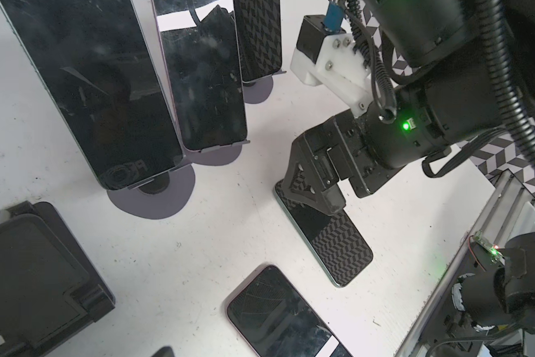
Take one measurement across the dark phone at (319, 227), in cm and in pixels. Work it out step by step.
Actual size ≈ 6.6 cm
Endpoints: (304, 238), (344, 211)
Size in pixels = √((344 − 304)² + (238 − 211)²) = 48 px
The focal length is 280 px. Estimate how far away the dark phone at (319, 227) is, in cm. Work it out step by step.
Distance = focal length × actual size / size in pixels = 280 × 6.6 / 48 = 38.5 cm
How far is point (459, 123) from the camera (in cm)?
17.5
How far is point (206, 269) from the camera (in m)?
0.291
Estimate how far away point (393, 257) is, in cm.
38.1
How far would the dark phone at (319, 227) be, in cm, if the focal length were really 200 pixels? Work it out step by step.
Distance = focal length × actual size / size in pixels = 200 × 6.6 / 48 = 27.5 cm
